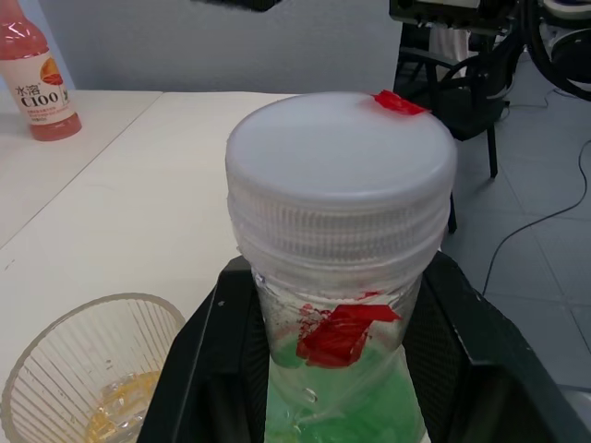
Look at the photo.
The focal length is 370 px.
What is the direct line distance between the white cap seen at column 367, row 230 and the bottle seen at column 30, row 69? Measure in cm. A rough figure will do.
54 centimeters.
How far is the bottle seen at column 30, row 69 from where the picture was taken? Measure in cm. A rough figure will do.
44 centimeters.
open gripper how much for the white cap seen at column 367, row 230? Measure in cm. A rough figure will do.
3 centimeters.
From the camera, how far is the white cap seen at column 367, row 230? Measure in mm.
52 millimeters.
